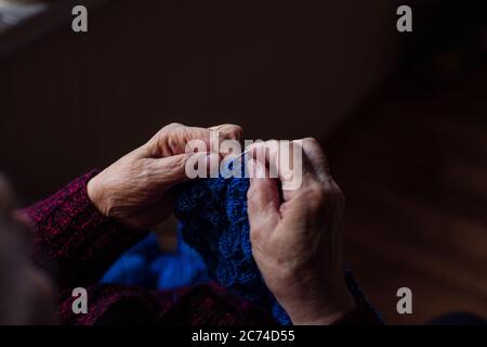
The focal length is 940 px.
Prompt: Find the depth of the purple knit sweater near (92, 256).
Response: 33.3 in.

